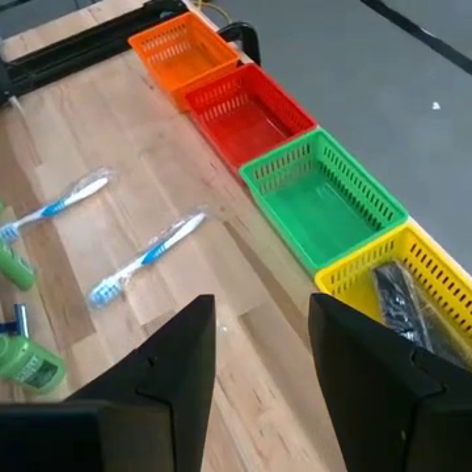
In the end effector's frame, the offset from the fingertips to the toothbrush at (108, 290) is 14.2 cm left, 16.3 cm down and 31.6 cm forward.
